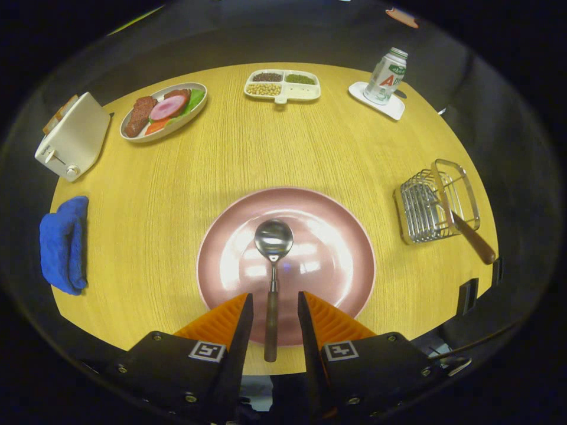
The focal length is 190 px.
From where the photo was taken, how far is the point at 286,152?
0.274 m

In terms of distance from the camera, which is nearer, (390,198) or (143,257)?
(143,257)

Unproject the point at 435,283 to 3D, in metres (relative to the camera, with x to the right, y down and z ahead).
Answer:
(0.236, 0.121, 0.210)

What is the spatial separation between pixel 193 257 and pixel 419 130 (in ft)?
1.714

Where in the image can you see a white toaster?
(74, 136)

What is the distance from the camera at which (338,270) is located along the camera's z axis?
20.6 centimetres

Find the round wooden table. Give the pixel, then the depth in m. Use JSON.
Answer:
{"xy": [251, 153], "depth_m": 0.269}

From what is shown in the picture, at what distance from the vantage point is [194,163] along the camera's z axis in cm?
25.9

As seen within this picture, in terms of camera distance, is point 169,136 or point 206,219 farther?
point 169,136

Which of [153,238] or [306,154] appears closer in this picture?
[153,238]

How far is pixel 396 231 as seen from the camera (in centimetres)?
23.7

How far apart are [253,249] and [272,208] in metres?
0.058

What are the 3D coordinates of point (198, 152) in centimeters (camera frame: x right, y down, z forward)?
(-13.1, -10.7, 26.6)

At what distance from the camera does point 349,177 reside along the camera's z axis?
26.4cm

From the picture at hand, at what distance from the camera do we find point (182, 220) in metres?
0.227

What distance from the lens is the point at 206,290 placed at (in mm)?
174

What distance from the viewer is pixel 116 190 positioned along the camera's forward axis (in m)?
0.239

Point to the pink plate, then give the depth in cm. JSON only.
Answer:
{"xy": [345, 236], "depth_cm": 21.4}

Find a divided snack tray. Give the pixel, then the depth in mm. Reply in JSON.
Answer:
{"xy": [283, 84], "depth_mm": 332}

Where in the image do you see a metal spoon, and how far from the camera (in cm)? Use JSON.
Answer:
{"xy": [273, 239], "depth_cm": 19.5}

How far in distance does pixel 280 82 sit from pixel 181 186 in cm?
33.3

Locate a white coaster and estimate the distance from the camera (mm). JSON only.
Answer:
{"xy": [394, 108], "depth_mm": 344}

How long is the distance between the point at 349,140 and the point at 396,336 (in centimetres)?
31.5
